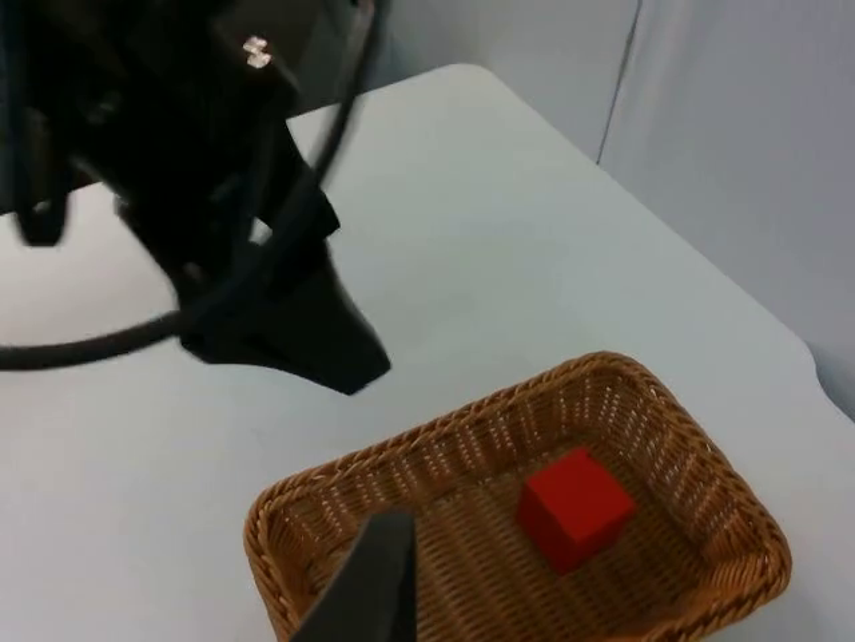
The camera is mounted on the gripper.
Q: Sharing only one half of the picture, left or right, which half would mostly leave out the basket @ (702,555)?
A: Left
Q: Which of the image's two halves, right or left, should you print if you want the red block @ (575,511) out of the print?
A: Left
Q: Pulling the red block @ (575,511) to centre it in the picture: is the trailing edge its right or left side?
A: Right
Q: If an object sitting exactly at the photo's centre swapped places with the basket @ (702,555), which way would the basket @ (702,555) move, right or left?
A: Left
